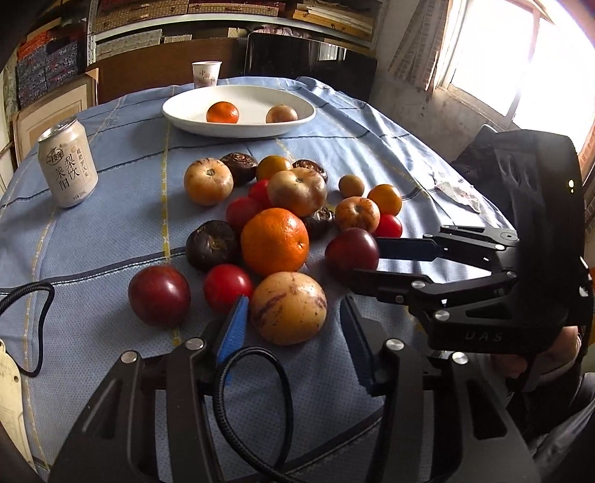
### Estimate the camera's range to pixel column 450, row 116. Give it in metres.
approximately 1.044 m

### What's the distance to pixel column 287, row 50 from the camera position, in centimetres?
approximately 97.7 cm

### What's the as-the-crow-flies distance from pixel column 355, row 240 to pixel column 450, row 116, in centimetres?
approximately 154.8 cm

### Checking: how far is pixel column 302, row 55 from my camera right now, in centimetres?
approximately 103.5 cm

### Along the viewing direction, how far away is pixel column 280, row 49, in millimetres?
approximately 956 mm

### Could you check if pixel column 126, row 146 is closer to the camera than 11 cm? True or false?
false

